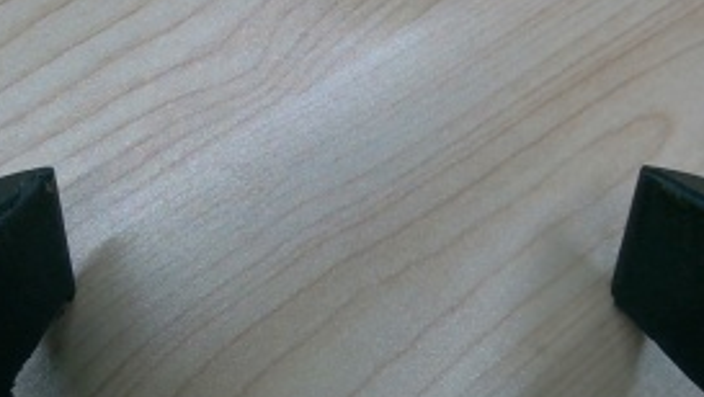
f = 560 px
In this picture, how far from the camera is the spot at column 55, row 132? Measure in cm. 10.3 centimeters
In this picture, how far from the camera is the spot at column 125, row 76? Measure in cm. 10.8 centimeters
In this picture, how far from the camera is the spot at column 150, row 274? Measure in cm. 9.5 centimeters
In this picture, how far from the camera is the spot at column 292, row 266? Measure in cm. 9.7 centimeters
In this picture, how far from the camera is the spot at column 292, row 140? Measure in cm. 10.7 centimeters
